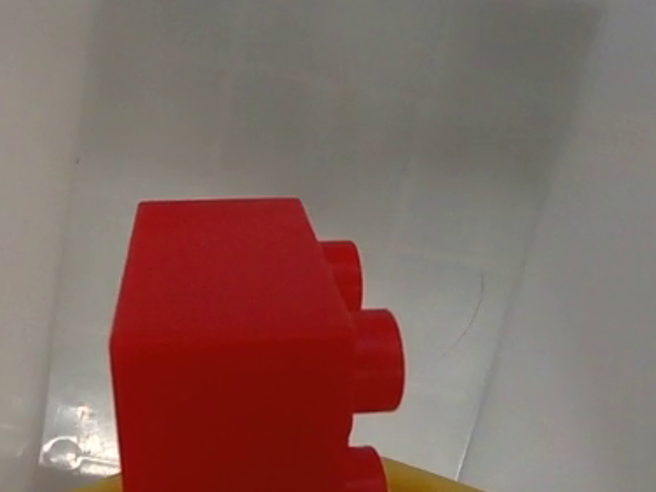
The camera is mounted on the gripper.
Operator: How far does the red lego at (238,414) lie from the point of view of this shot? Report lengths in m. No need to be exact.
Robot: I'd say 0.06 m.
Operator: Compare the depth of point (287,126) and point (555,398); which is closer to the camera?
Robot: Point (287,126) sits closer.
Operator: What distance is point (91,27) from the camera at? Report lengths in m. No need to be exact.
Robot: That's 0.13 m.
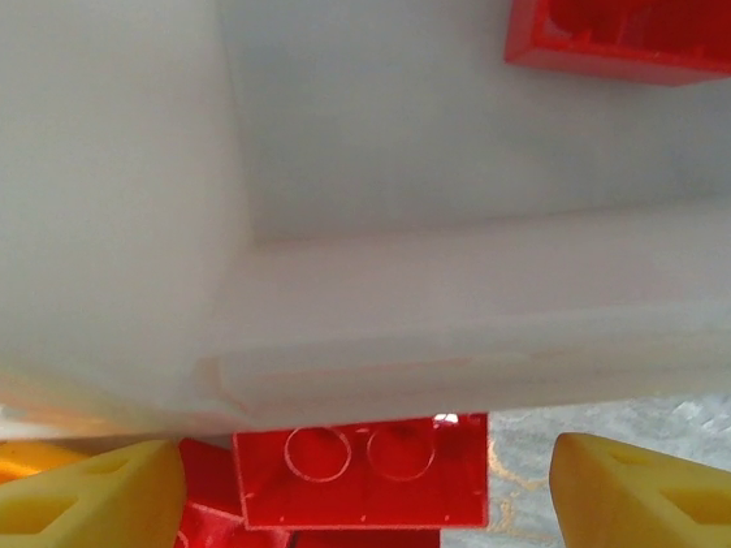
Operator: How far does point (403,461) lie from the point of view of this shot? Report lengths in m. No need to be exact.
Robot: I'd say 0.10 m.
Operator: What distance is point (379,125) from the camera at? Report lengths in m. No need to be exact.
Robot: That's 0.10 m.
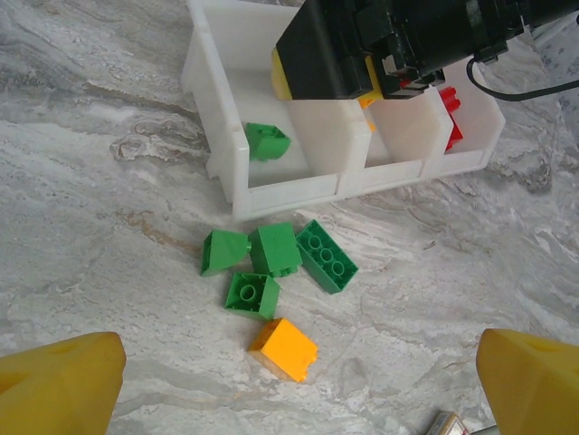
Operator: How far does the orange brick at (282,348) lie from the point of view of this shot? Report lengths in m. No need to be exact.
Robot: I'd say 0.27 m.
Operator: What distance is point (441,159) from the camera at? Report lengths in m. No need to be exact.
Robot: That's 0.40 m.
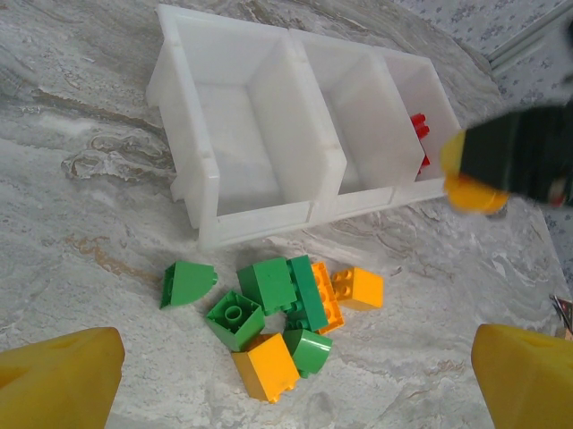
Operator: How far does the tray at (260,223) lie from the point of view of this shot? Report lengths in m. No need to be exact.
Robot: I'd say 0.29 m.
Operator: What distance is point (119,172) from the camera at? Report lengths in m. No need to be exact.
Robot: That's 0.28 m.
